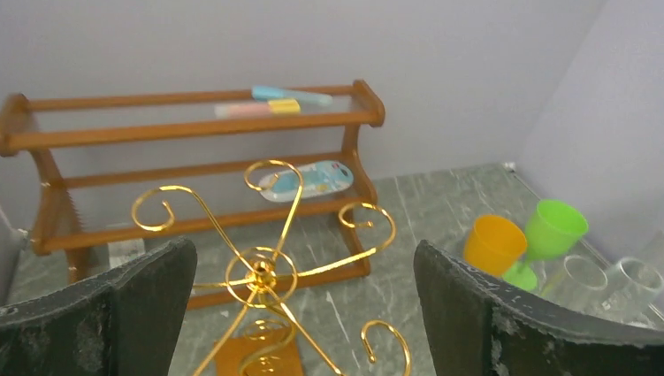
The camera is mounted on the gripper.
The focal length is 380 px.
Operator: What's the straight distance from the spot at pixel (x=80, y=182) over to the spot at pixel (x=101, y=234), in m? Leave out the unit.
Robot: 0.13
Operator: Depth of the spot at pixel (x=261, y=117) from the viewer, in m? Leave out the unit.
Robot: 0.52
Operator: Which one is more distant from the lens: the spot at pixel (x=337, y=257) or the spot at pixel (x=196, y=125)?
Robot: spot at pixel (x=337, y=257)
Operator: Between the spot at pixel (x=657, y=324) and the spot at pixel (x=590, y=281), what's closest to the camera?
Robot: spot at pixel (x=590, y=281)
Operator: is the spot at pixel (x=80, y=182) further away than 0.2 m from cam
(yes/no)
Robot: yes
Operator: Camera distance of the spot at pixel (x=101, y=234), in m? Leave out the unit.
Robot: 0.51
Operator: Say how far the spot at pixel (x=337, y=257) is from the spot at pixel (x=590, y=281). I need it in m. Leave out the unit.
Robot: 0.42
